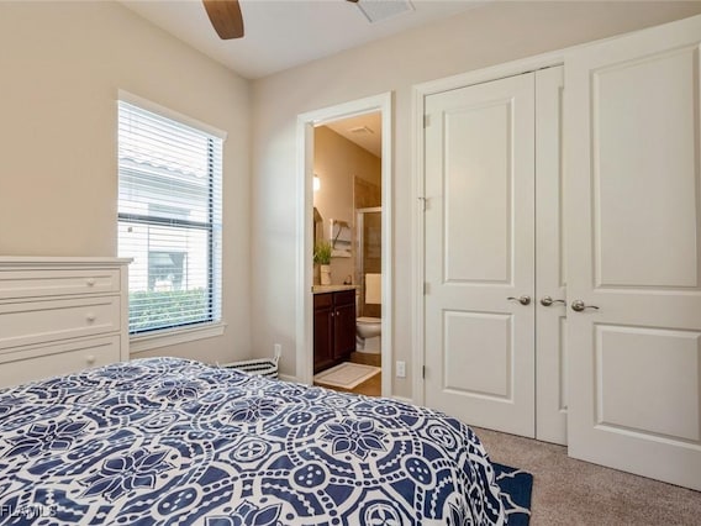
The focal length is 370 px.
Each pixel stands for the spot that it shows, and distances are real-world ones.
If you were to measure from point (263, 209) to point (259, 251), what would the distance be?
40cm

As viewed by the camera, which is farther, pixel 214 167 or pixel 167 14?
pixel 214 167

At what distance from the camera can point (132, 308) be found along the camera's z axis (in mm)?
2687

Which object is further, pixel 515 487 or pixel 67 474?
pixel 515 487

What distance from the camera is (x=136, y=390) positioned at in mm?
1272

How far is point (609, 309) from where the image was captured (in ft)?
6.35

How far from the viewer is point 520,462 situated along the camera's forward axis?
2002mm

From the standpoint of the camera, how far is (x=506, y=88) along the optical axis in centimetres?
236

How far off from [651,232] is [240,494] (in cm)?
219

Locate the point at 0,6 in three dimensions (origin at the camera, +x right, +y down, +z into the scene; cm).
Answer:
(-186, -137, 204)

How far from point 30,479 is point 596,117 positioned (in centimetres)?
266

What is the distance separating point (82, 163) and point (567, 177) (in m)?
2.96

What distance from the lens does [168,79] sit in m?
2.89

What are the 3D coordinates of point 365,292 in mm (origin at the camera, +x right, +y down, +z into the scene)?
(232, 417, 5257)

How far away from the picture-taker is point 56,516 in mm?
669

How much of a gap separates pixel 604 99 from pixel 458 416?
2.15 m

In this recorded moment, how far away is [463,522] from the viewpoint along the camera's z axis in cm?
82

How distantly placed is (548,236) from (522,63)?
1129mm

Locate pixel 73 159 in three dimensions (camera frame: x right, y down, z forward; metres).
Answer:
(-1.70, -0.64, 2.34)

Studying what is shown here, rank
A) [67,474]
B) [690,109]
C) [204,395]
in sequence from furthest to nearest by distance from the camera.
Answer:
[690,109]
[204,395]
[67,474]

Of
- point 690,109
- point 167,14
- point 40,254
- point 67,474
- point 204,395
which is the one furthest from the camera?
point 167,14

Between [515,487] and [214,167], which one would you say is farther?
[214,167]

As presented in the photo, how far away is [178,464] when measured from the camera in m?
0.83
